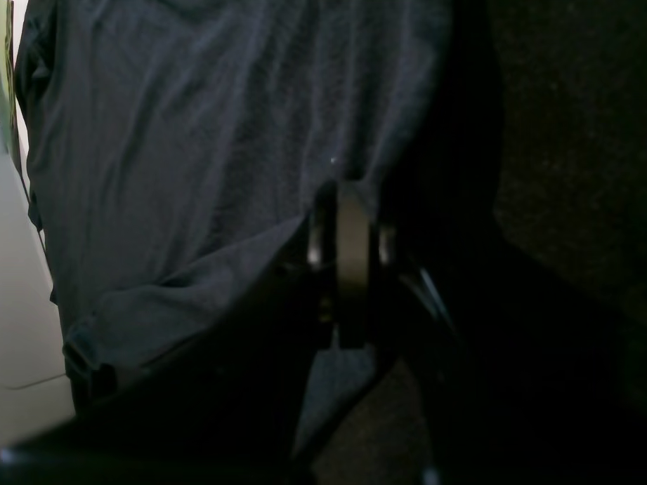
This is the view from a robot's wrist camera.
Say whether the point at (25, 413) is located less than 100 cm from the camera that shot this. yes
Estimate the real-world distance between the point at (20, 380) and the point at (25, 413). Answer in centimetres. about 5.3 cm
How far is the point at (22, 305) to the point at (48, 359) in centimetres? about 10.5 cm
Does the gap between the lens and the point at (48, 359) exceed 200 cm? no
Depth to the point at (20, 380), please. Answer in centimetres. about 66.9 cm
From the camera, how far is the point at (22, 305) in centimetres? about 71.7 cm
